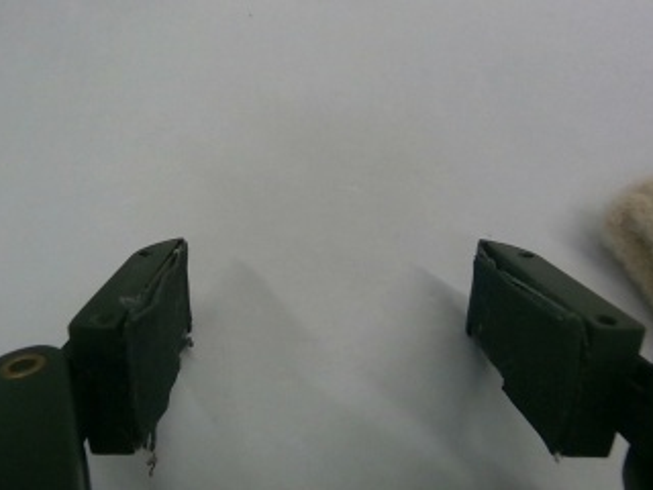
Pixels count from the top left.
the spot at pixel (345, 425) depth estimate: 4 in
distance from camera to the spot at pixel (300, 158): 5 in
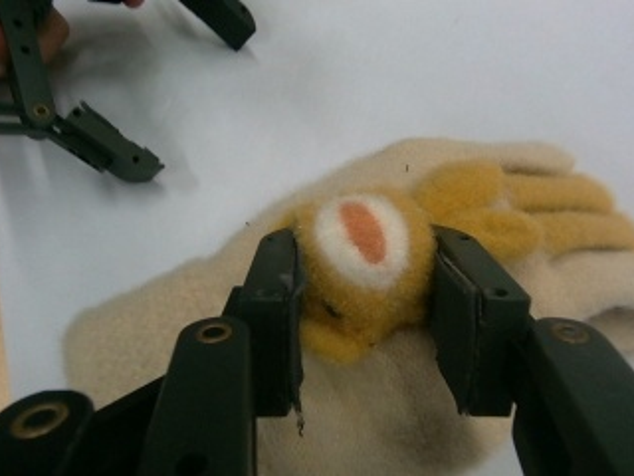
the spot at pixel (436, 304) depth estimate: 4 in
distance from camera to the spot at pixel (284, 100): 9 in
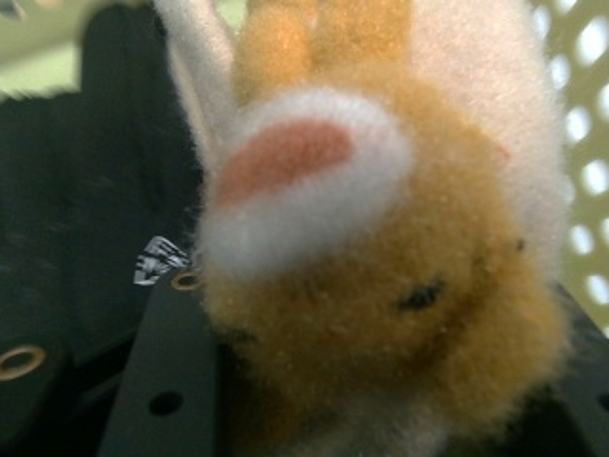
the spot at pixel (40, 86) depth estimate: 6 in
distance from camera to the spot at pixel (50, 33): 6 in
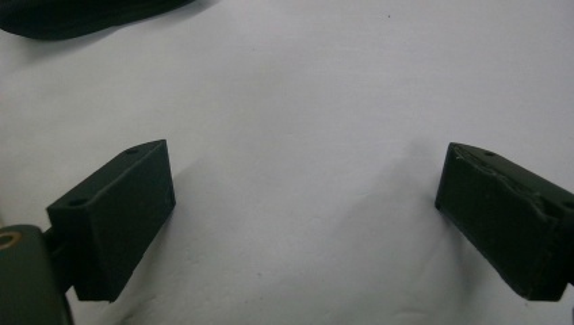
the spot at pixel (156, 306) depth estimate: 3 in
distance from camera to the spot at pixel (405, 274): 4 in
